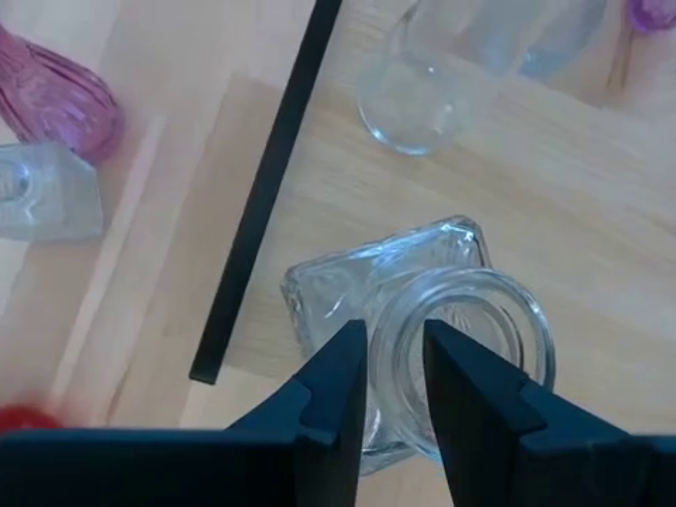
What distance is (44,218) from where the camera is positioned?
0.903ft

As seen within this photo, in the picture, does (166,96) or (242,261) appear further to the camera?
(166,96)

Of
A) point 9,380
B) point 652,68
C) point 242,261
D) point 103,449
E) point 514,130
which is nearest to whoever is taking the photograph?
point 103,449

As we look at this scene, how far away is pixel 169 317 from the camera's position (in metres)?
0.350

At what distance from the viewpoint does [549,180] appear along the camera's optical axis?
0.254m

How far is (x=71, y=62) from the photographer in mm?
296

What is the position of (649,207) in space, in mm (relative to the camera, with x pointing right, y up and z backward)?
(186, 27, -265)

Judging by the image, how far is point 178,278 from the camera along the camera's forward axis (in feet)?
1.159

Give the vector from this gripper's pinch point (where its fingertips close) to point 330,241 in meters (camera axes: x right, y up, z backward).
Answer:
(-0.017, 0.026, -0.119)

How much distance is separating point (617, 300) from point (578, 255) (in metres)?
0.036

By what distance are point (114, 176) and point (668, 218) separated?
37.9 centimetres

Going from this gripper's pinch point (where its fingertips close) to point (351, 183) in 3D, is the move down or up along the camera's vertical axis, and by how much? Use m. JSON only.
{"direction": "up", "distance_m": 0.056}

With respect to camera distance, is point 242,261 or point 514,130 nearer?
point 242,261

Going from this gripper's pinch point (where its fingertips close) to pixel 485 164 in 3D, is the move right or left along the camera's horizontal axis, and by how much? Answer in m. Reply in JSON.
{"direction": "right", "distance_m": 0.067}

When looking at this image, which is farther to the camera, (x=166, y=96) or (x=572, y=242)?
(x=166, y=96)

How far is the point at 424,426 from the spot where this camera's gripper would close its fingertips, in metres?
0.022

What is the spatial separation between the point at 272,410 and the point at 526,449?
0.109ft

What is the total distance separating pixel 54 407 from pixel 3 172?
6.82 inches

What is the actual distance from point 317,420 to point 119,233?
33.2 centimetres

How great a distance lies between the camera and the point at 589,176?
0.259 m

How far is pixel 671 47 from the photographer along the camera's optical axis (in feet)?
1.481

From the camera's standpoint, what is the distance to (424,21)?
0.246 m

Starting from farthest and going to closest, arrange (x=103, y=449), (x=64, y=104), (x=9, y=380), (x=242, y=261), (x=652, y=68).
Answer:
(x=652, y=68)
(x=9, y=380)
(x=64, y=104)
(x=242, y=261)
(x=103, y=449)

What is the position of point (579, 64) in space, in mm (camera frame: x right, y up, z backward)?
(232, 182, -430)

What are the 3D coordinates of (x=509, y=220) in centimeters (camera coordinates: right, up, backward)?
(9.4, 1.8, -24.8)

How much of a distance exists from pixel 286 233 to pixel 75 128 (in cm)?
18.1

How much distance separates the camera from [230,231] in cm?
36.2
